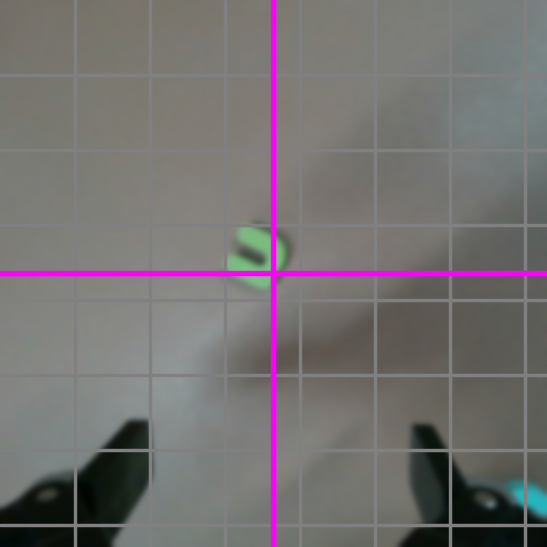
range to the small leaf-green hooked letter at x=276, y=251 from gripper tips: 3 inches
